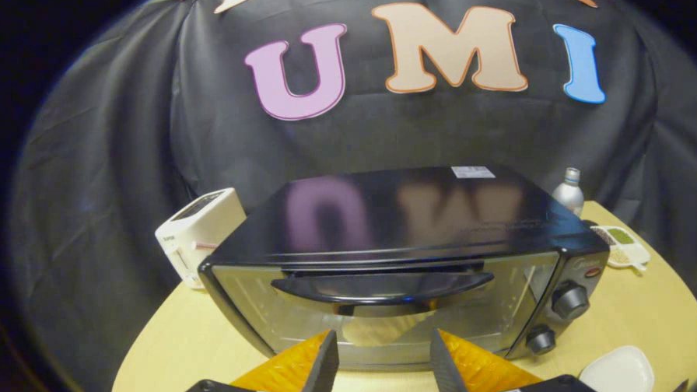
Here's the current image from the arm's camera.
I need to know if pixel [343, 132] is closer than 300 mm to the camera. (yes/no)
No.
State how much farther from the camera pixel [194, 299] is than pixel [492, 271]. Use a full sentence.
Subtracting the depth of pixel [492, 271] from that of pixel [194, 299] gives 278 mm.
does pixel [452, 161] sit further than 300 mm away from the lens
(yes/no)
Yes.
Which would the camera see as farther away: pixel [379, 225] or pixel [309, 169]? Use a full sentence.
In terms of distance to the camera, between pixel [379, 225] and pixel [309, 169] the larger belongs to pixel [309, 169].
How far is it from pixel [309, 169] over to pixel [329, 269]? Use a full sentence.
The segment joining pixel [309, 169] and pixel [329, 269] has a length of 562 mm.
Let me know the depth of pixel [329, 269]. Use a full sentence.
The camera depth at pixel [329, 269] is 148 mm.
How distant is pixel [379, 225] from pixel [343, 132]? Use a full sentence.
The distance from pixel [343, 132] to pixel [379, 225] is 480 mm.
Report the point-to-point distance between pixel [492, 271] and pixel [452, 161]. Use a full sentence.
The Euclidean distance from pixel [492, 271] to pixel [452, 161] measures 513 mm.
